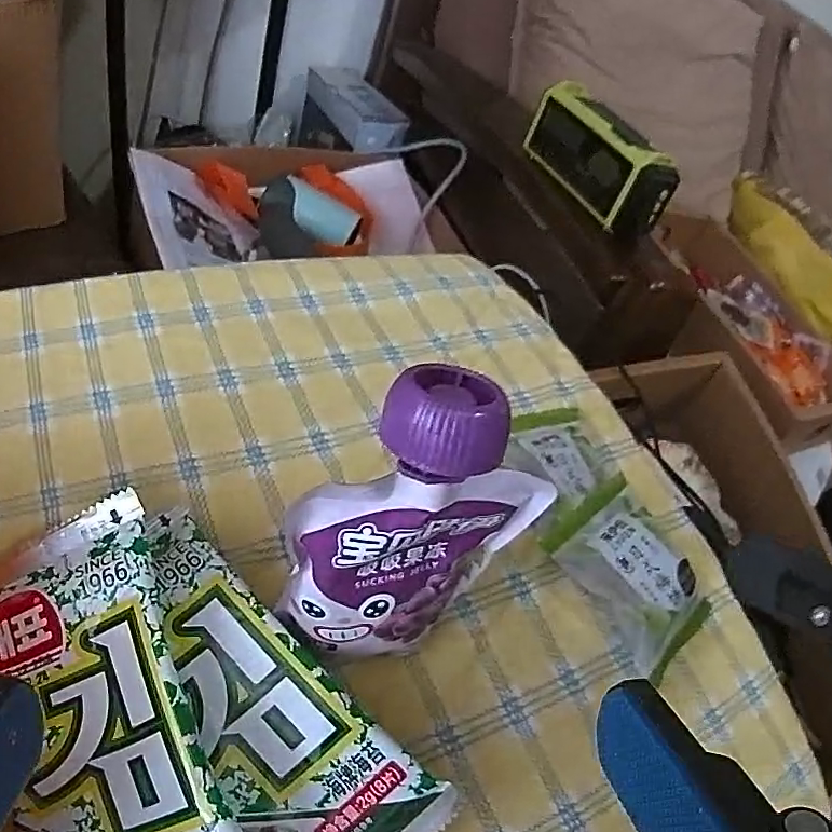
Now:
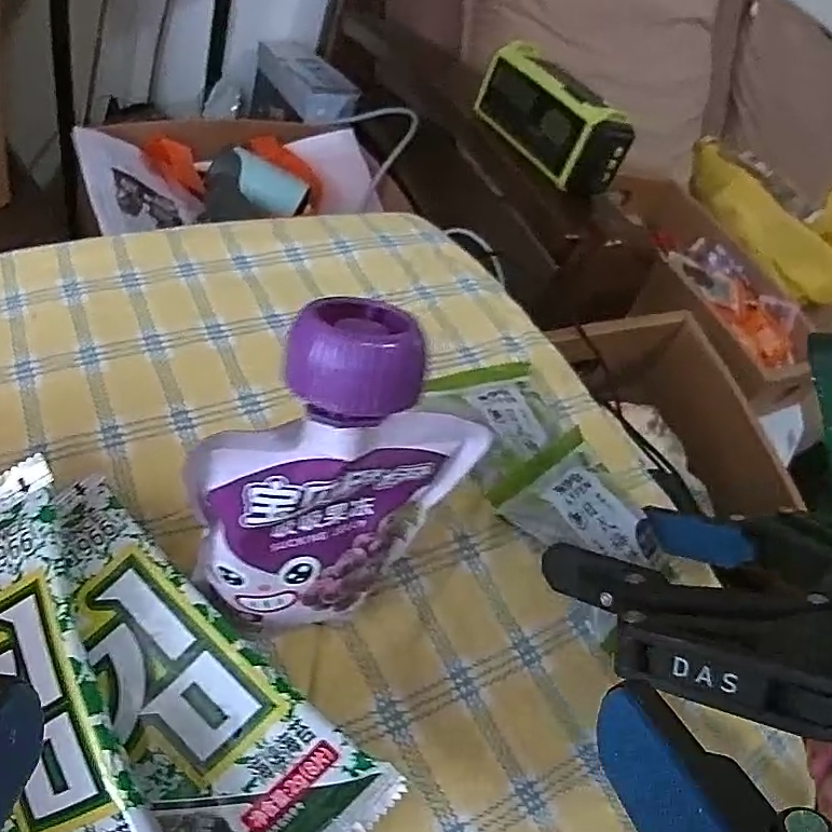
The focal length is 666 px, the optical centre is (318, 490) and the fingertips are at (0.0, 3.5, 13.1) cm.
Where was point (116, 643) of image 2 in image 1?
[200, 667]
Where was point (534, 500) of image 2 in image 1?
[584, 547]
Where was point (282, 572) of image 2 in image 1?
[361, 607]
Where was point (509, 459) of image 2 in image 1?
[562, 503]
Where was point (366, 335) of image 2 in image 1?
[458, 403]
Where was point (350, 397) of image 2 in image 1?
[442, 459]
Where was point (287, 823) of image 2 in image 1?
out of view
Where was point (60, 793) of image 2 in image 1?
[150, 806]
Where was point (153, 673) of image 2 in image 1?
[235, 696]
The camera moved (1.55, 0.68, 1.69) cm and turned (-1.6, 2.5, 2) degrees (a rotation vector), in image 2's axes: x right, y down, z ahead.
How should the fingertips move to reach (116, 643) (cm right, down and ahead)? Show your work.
In image 1: (200, 667)
Lens distortion: too large to triangulate
Estimated depth ≈ 18.7 cm
Right of the camera ≈ -6.0 cm
Down from the camera ≈ 4.5 cm
Offset = (right, down, depth) - fingertips = (-6.0, 4.5, 18.7) - (0.0, 3.5, 13.1) = (-6.0, 1.0, 5.6) cm
Would closing now pinch that exact spot? no
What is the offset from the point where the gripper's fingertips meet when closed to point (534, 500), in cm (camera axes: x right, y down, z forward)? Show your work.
In image 1: (584, 547)
Lens distortion: too large to triangulate
Estimated depth ≈ 25.2 cm
Right of the camera ≈ 8.5 cm
Down from the camera ≈ 0.4 cm
Offset = (right, down, depth) - fingertips = (8.5, 0.4, 25.2) - (0.0, 3.5, 13.1) = (8.5, -3.1, 12.1) cm
Would closing now pinch that exact spot? no
